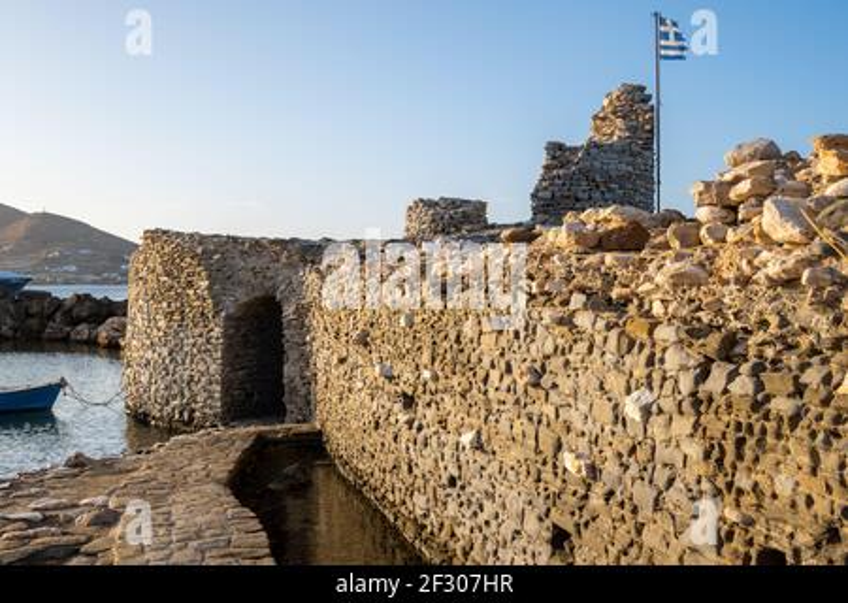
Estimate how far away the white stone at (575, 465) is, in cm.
470.9
